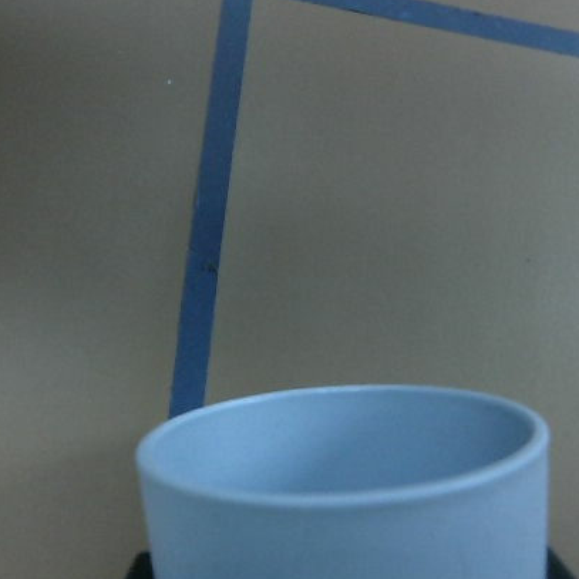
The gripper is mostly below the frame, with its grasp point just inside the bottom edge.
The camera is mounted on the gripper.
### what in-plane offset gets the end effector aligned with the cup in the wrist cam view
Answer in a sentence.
Relative to where the gripper currently aims, the cup lies 0.3 cm to the left and 3.0 cm up.

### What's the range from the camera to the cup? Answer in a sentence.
The distance between the lens and the cup is 11.1 cm.

